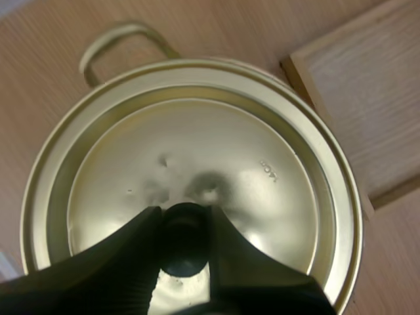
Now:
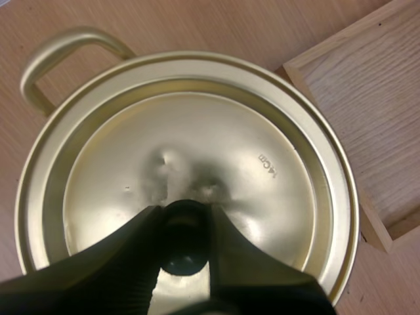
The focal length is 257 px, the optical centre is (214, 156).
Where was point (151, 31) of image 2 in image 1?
[174, 19]
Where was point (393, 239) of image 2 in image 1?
[375, 209]
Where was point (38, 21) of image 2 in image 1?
[72, 6]
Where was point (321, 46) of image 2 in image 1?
[324, 39]
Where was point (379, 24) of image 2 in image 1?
[377, 20]
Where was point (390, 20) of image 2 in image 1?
[388, 17]
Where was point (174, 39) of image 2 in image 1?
[194, 27]
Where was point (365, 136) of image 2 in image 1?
[358, 120]
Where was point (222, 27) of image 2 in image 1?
[237, 18]
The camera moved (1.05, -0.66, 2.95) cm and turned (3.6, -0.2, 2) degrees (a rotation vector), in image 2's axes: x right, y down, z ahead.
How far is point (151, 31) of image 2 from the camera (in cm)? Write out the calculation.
Same point in image 1: (174, 19)
Lens distortion: small
With the camera's turn undone = (174, 19) rotated by (-3.6, 0.2, -2) degrees = (172, 41)
Disparity in x = 172 - 151 = 21 px
Pixels from centre = 172 - 214 = -42 px
Depth = (focal length × move right - pixels from centre × move ahead) / disparity = (257 × 1.05 - (-42) × 2.95) / 21 = (269.85 - (-123.9)) / 21 = 393.75 / 21 = 18.8 cm
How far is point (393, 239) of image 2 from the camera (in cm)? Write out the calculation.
Same point in image 1: (375, 209)
Lens distortion: small
With the camera's turn undone = (375, 209) rotated by (-3.6, 0.2, -2) degrees = (381, 220)
Disparity in y = 220 - 239 = -19 px
Pixels from centre = 220 - 156 = 64 px
Depth = (focal length × move down - pixels from centre × move ahead) / disparity = (257 × (-0.66) - 64 × 2.95) / (-19) = (-169.62 - 188.8) / (-19) = -358.42 / (-19) = 18.9 cm
